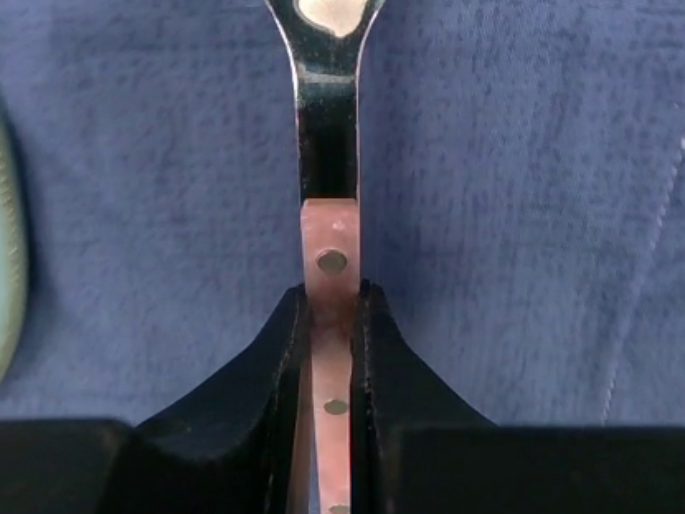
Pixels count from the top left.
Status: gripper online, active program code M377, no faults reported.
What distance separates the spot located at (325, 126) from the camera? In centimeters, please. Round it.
12 centimeters from the camera.
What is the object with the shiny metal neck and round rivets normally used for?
Eating or serving food
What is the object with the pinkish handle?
It is a piece of cutlery or a similar kitchen utensil.
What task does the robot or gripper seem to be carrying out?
It seems to be picking up or placing a utensil by its handle.
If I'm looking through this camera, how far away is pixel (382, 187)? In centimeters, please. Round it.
Estimated at 14 centimeters.
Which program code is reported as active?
M377
